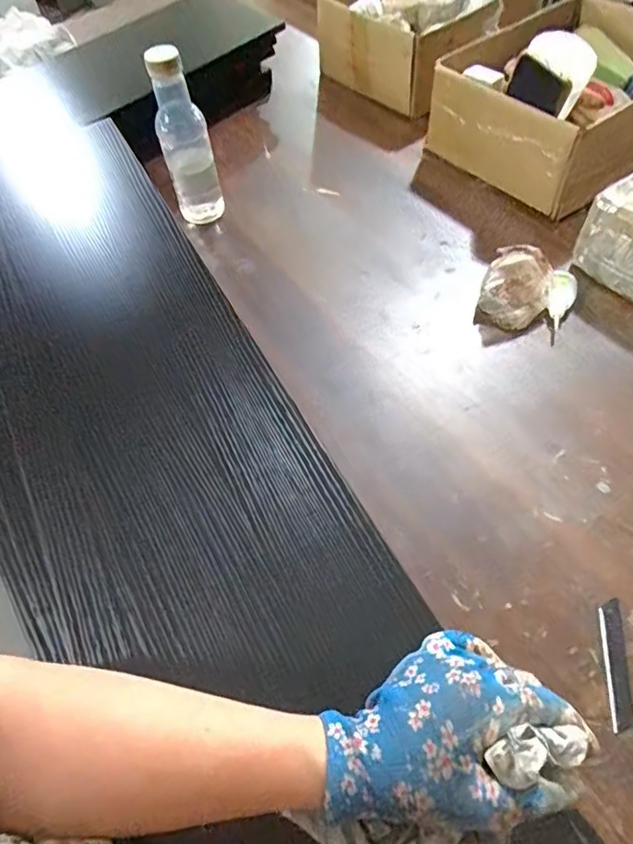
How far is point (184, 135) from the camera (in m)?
0.660
